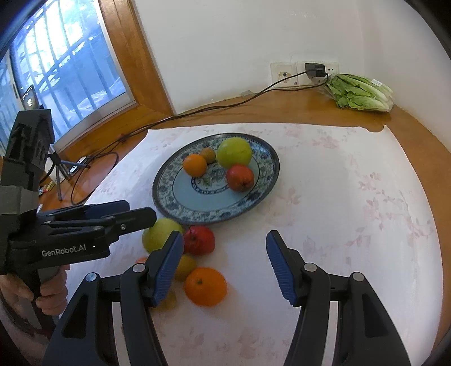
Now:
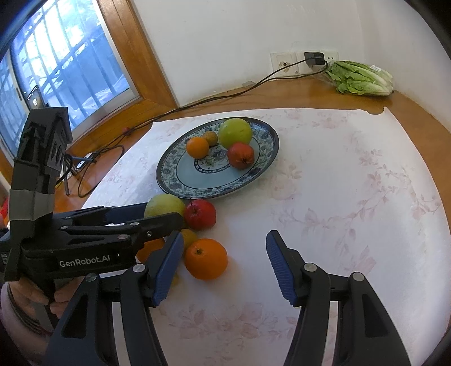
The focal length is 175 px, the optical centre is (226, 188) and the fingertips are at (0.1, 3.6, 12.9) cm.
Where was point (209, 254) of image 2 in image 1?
[208, 281]
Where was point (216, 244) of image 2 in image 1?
[214, 272]
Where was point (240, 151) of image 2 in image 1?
[240, 175]
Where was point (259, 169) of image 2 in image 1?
[258, 193]
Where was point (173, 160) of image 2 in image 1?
[170, 176]
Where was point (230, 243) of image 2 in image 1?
[229, 270]
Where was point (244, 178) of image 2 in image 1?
[243, 203]
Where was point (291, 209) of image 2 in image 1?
[290, 236]
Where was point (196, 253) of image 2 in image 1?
[196, 283]
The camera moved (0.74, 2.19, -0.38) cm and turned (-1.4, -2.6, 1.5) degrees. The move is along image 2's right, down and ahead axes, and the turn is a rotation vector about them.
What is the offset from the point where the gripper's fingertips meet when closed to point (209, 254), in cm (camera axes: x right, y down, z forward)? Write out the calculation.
Same point in image 1: (208, 281)
Lens distortion: too large to triangulate
Estimated depth ≈ 12.6 cm
Right of the camera ≈ -1.3 cm
Down from the camera ≈ 5.1 cm
Offset = (right, down, depth) − fingertips = (-1.3, 5.1, 12.6) − (0.1, 3.6, 12.9) = (-1.4, 1.5, -0.3) cm
Between the fingers? maybe
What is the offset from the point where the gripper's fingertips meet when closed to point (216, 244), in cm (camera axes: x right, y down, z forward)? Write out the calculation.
Same point in image 1: (214, 272)
Lens distortion: too large to triangulate
Estimated depth ≈ 13.5 cm
Right of the camera ≈ -0.9 cm
Down from the camera ≈ 4.5 cm
Offset = (right, down, depth) − fingertips = (-0.9, 4.5, 13.5) − (0.1, 3.6, 12.9) = (-1.0, 0.9, 0.6) cm
Between the fingers? maybe
